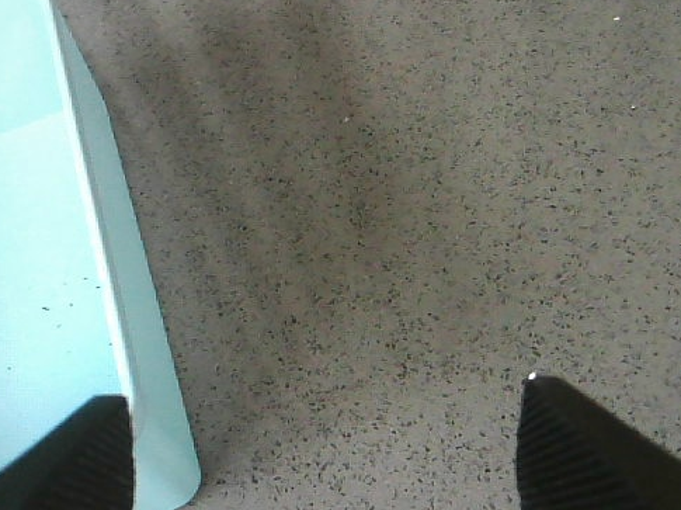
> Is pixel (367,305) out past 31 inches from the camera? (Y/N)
N.
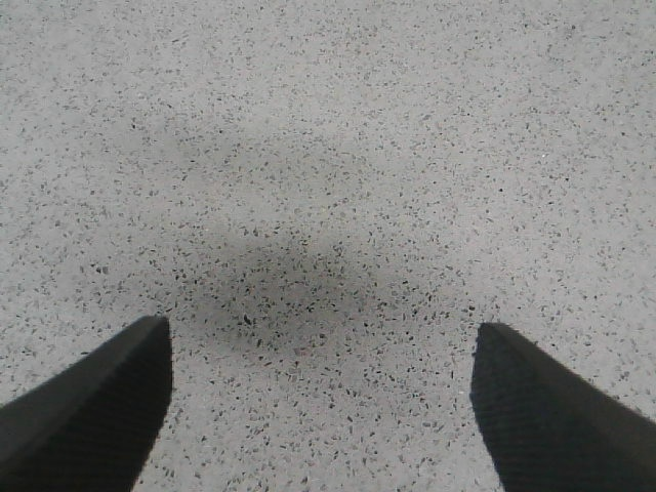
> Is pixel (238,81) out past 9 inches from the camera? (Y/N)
Y.
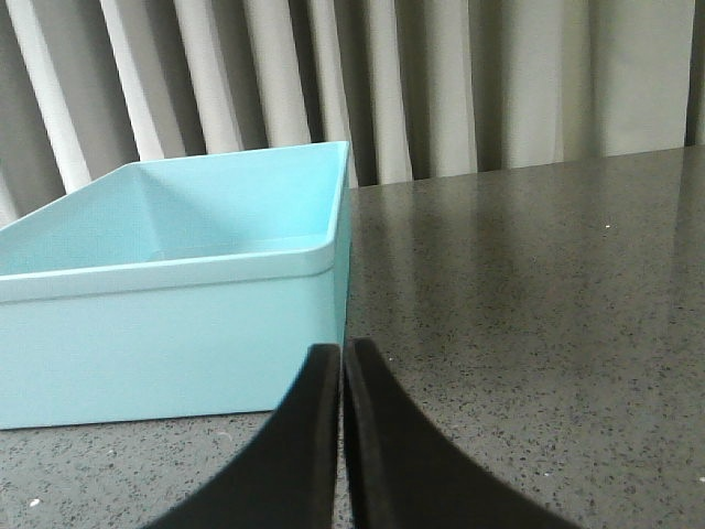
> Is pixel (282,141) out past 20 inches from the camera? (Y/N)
Y.
